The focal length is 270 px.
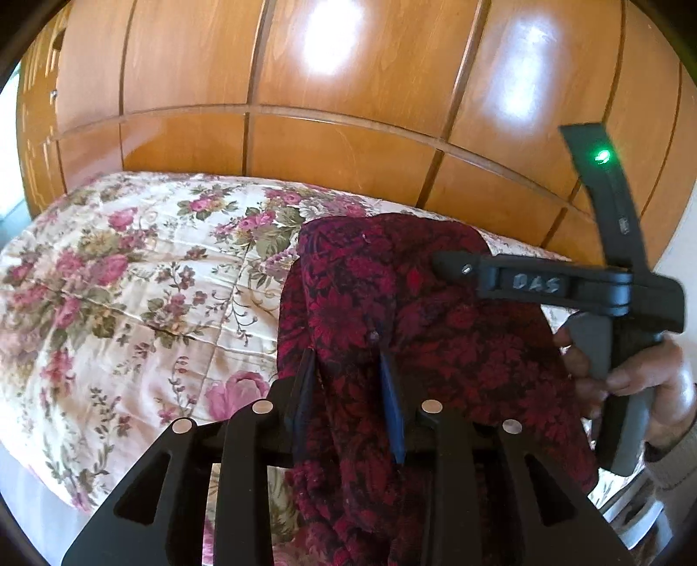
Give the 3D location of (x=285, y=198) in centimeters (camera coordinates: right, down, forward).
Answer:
(-10.3, -15.2, 41.6)

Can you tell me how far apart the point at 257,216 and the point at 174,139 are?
0.37 metres

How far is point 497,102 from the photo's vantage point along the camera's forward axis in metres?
0.38

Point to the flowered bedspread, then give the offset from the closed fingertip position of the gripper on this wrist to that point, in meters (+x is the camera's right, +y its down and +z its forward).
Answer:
[131,283], offset (-0.253, -0.043, 0.109)

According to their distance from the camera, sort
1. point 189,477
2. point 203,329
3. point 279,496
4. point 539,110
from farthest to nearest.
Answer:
point 539,110
point 203,329
point 279,496
point 189,477

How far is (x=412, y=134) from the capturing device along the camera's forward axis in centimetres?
46.5

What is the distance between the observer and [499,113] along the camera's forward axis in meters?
0.40

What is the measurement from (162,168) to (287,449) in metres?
0.72

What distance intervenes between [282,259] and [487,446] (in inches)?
12.07

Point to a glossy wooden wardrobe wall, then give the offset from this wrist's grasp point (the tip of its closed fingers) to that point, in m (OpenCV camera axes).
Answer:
(349, 109), offset (0.001, -0.385, 0.306)

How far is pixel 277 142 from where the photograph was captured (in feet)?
1.59

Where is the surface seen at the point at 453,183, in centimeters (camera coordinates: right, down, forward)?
(22.9, -23.6, 52.7)

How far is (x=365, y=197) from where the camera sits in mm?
516

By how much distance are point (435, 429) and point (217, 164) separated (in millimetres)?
641

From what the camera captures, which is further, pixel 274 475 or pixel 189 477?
pixel 274 475

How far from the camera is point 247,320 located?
0.25 m

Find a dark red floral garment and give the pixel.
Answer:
(436, 348)

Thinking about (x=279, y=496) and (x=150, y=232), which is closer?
(x=279, y=496)

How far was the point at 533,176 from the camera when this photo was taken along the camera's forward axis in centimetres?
48.4

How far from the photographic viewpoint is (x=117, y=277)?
238mm
